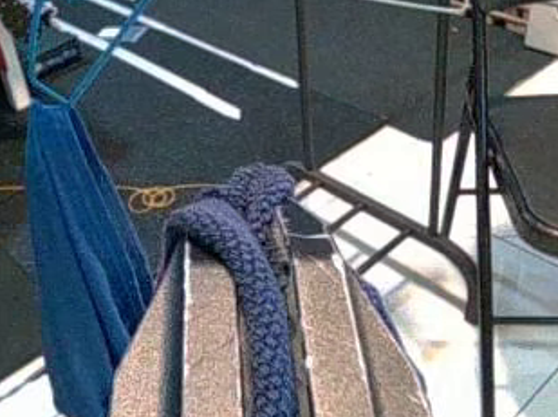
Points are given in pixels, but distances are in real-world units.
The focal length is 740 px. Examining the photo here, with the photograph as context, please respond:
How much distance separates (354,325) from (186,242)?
2.2cm

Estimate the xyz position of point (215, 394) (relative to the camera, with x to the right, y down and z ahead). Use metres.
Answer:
(-0.006, 0.018, 0.073)

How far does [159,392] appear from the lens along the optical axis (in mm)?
74

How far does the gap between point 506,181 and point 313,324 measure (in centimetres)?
109.4

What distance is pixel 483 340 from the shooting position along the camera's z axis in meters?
1.199

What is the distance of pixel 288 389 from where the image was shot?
0.244ft

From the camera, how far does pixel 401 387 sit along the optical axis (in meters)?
0.078

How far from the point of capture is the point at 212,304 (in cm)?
8.2

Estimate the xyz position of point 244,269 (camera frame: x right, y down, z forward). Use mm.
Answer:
(-4, 7, 85)

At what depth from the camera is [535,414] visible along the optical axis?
1.247m

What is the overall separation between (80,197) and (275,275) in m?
0.667

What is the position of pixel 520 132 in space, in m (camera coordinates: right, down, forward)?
(0.377, -0.122, 1.201)

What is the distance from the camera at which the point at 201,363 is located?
0.076 m

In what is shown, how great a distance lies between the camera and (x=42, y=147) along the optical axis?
0.679 metres

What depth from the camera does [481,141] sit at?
1186mm
